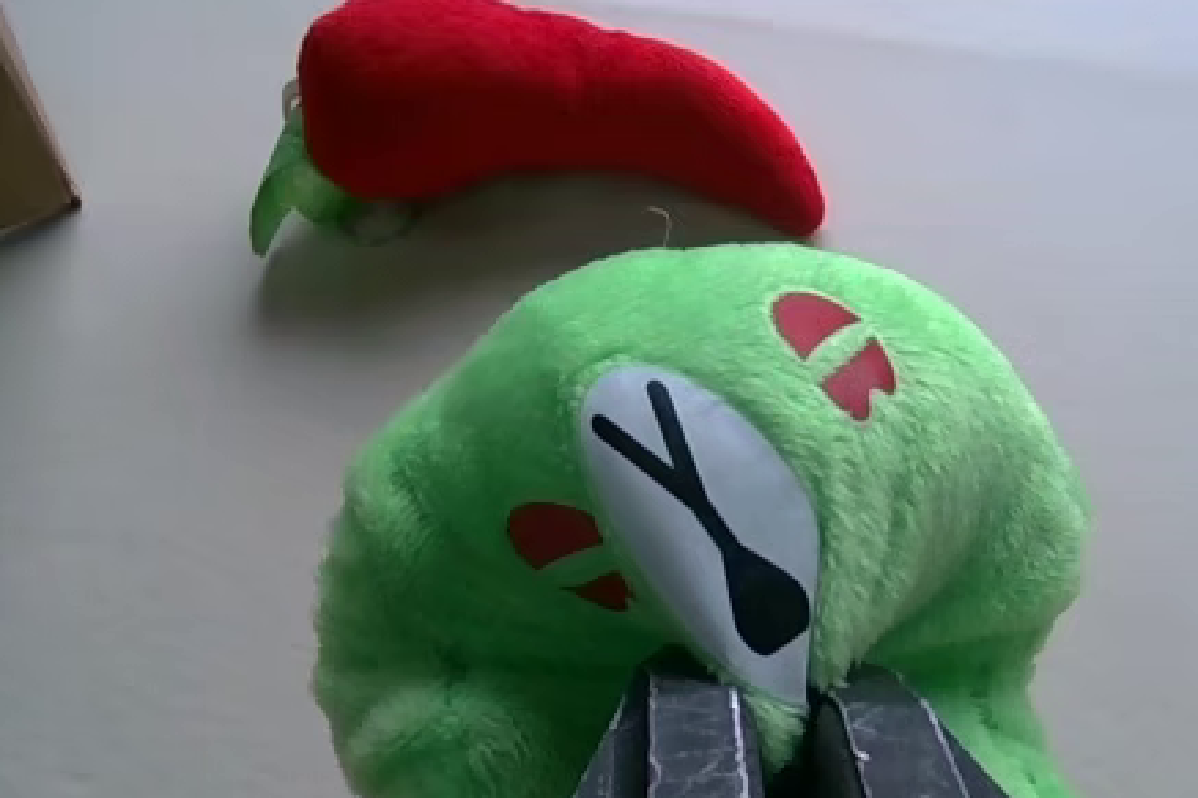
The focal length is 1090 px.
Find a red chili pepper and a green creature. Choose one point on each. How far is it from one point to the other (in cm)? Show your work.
Red chili pepper: at (439, 89), depth ≈ 22.6 cm
Green creature: at (755, 456), depth ≈ 9.0 cm
Offset in the image plane ≈ 10.5 cm
Depth offset = 22.6 - 9.0 = 13.6 cm
Distance = sqrt(offset in the image plane^2 + depth offset^2) = sqrt(10.5^2 + 13.6^2) = 17.2 cm
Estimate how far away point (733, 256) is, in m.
0.105
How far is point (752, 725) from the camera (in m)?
0.080
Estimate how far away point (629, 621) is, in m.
0.096
